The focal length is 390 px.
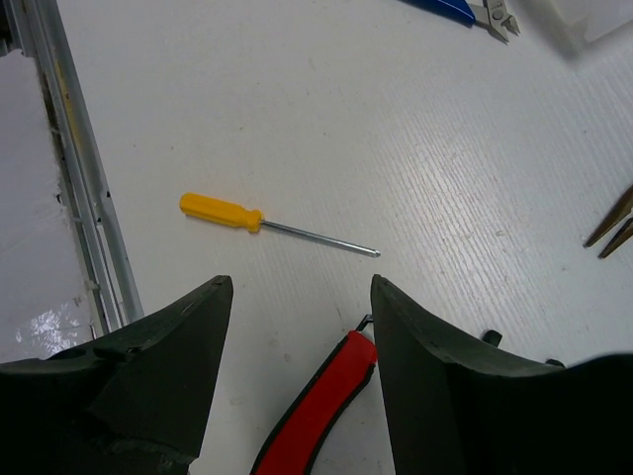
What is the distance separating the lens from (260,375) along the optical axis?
298mm

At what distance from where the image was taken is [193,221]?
0.326 metres

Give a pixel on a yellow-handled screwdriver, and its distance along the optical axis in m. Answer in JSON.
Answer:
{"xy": [237, 216], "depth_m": 0.304}

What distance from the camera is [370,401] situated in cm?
27.9

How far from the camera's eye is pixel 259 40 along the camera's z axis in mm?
332

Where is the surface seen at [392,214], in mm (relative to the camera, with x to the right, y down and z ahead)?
(57, -22, 291)

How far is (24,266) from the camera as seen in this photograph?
1.146 feet

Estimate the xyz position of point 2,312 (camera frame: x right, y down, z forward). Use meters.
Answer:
(-0.286, 0.063, 0.348)

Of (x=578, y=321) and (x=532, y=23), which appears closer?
(x=578, y=321)

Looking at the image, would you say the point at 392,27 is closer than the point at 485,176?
No

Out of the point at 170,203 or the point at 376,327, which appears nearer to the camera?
the point at 376,327

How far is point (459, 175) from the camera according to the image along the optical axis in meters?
0.284

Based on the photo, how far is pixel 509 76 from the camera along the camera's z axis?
285 millimetres

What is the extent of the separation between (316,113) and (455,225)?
0.459ft

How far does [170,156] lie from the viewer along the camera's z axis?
0.338 meters

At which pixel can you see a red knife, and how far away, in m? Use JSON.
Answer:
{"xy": [321, 416], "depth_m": 0.268}

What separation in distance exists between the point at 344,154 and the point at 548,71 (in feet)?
0.522

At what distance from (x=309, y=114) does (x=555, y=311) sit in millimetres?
232

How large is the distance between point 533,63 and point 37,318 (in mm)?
457
